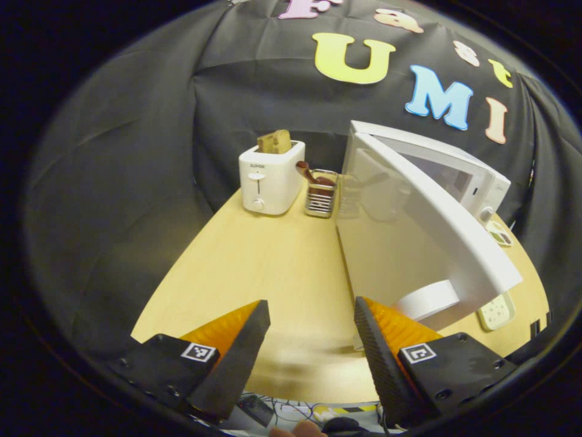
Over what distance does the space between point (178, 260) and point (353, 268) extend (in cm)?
36.0

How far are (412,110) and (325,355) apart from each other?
3.365ft

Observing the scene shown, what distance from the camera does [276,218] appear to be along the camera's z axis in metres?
0.52

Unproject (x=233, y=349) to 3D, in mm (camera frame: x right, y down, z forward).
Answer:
(-33, 77, 76)

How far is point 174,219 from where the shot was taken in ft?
2.39

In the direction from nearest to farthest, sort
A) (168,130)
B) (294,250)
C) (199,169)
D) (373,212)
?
(373,212) < (294,250) < (168,130) < (199,169)

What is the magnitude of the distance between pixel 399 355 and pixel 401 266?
0.370 feet

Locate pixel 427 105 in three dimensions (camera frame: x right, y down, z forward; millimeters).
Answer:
(610, -614, 581)

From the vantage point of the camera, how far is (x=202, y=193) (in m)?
0.92

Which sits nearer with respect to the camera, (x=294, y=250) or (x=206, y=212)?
(x=294, y=250)

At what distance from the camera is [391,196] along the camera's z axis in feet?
0.61

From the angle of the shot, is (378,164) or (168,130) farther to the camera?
(168,130)

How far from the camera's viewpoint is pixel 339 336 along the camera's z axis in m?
0.25

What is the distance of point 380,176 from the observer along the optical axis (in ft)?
0.70

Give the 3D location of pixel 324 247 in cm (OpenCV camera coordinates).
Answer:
(7.6, 7.5, 43.2)

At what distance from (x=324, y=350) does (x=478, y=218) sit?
20.59 inches

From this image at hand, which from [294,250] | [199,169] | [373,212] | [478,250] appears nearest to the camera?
[478,250]

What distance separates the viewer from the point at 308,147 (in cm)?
79.6

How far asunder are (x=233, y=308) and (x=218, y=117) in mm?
835

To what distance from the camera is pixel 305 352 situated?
0.22m

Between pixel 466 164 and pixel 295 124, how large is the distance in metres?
0.67

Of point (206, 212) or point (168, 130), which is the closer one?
point (168, 130)

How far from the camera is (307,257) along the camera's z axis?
1.322 ft
